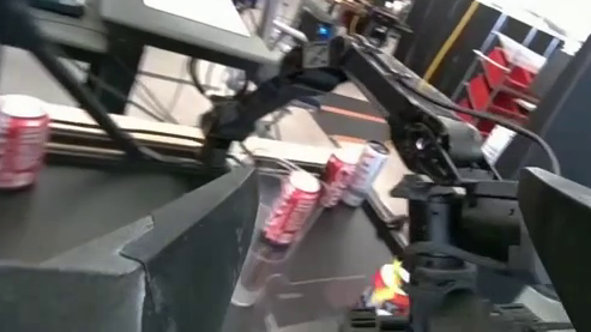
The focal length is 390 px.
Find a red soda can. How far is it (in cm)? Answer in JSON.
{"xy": [14, 127], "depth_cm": 49.9}
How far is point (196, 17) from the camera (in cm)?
116.1
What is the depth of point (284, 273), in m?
0.646
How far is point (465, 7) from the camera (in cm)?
510.6
